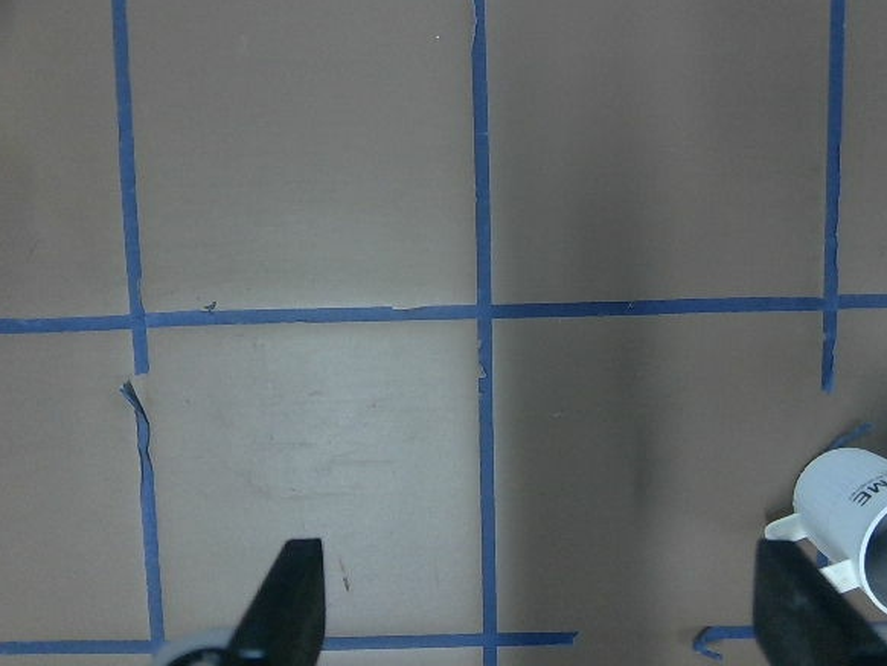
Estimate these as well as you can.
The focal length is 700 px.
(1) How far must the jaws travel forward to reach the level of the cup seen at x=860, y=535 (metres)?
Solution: About 0.243 m, forward only.
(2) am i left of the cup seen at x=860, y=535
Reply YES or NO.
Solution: YES
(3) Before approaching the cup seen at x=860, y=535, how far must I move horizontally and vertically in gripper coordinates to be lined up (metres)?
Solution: Move the gripper 0.211 m to the right and 0.106 m down.
